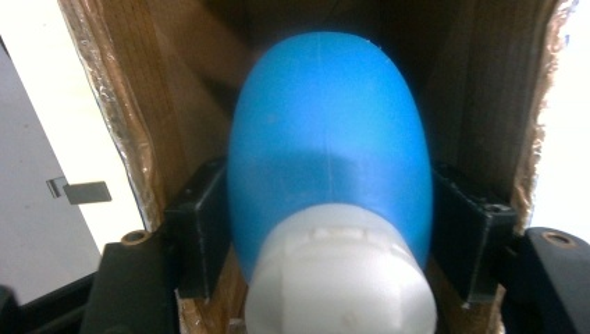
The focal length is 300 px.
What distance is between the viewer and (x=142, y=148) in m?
0.076

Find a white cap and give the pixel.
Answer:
(341, 277)

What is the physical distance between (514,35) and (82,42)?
0.307 ft

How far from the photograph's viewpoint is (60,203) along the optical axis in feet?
3.305

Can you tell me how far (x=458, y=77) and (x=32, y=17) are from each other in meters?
0.303

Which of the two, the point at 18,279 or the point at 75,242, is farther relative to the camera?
the point at 18,279

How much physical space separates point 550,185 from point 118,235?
1.296 feet

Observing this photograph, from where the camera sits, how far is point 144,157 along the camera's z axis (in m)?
0.076

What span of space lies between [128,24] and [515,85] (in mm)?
93

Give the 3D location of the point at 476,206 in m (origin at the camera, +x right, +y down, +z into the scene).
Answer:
(0.040, 0.009, 0.066)

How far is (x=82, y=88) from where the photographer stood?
251mm

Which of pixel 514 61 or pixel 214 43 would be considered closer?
pixel 514 61

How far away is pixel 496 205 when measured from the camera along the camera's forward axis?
6.5 cm

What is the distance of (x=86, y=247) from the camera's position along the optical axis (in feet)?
3.522

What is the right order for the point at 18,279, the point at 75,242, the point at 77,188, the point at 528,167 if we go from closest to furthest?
the point at 528,167, the point at 77,188, the point at 75,242, the point at 18,279

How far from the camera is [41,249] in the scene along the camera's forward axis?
1.088 m

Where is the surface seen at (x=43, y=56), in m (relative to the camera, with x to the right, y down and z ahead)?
(-0.204, -0.090, 0.244)

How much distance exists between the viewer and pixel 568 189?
0.235m
